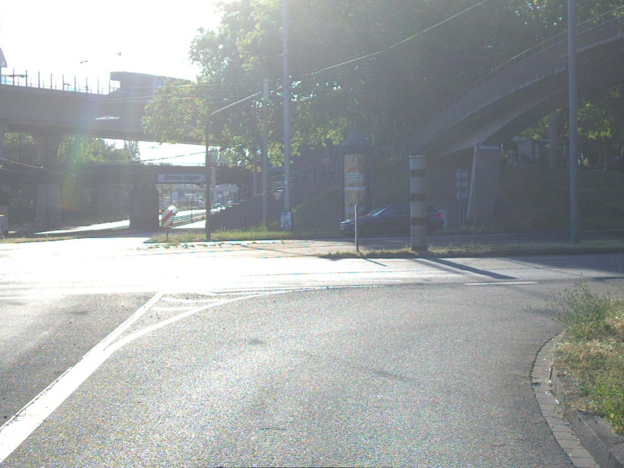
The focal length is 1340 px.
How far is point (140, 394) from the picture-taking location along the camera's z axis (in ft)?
34.7

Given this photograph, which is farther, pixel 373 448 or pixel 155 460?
pixel 373 448

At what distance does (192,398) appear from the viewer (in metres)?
10.4

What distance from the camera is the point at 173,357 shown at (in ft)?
42.2

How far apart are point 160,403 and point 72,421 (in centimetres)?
102

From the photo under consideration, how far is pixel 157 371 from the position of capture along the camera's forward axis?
38.9 feet

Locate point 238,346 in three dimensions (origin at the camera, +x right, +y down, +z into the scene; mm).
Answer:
(-775, 1171, 14000)

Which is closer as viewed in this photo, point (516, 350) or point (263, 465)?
point (263, 465)

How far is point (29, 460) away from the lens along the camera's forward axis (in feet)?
26.0

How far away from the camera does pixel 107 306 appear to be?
1875cm

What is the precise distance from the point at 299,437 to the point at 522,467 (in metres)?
1.63

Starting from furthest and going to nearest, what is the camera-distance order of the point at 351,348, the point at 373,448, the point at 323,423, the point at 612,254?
1. the point at 612,254
2. the point at 351,348
3. the point at 323,423
4. the point at 373,448

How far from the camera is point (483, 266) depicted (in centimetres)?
2912

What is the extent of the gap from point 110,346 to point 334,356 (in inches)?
97.9

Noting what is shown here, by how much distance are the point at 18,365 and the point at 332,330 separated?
451 cm

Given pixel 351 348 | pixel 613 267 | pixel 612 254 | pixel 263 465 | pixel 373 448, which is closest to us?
pixel 263 465

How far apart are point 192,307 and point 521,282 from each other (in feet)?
25.5

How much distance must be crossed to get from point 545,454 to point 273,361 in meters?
4.75

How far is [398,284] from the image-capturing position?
23.5m

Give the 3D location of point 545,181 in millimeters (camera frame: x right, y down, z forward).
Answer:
(13515, -3040, 77824)

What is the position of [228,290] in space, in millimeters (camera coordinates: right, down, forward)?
(-1382, 922, 22020)

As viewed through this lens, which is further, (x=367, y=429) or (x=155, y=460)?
(x=367, y=429)

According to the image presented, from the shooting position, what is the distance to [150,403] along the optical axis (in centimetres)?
1002
